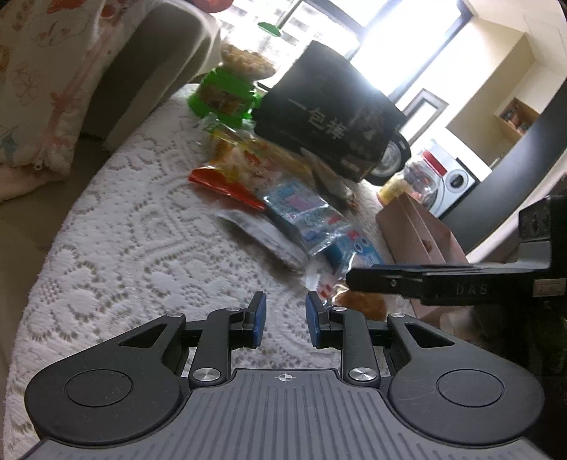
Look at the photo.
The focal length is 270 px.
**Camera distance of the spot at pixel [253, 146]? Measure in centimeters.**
approx. 28.7cm

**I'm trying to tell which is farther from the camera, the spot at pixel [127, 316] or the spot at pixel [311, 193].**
the spot at pixel [311, 193]

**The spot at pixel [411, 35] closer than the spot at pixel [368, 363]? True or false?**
false

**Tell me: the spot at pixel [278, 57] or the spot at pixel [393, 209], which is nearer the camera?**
the spot at pixel [278, 57]

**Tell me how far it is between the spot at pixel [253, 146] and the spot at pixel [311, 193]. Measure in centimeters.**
approx. 8.4cm

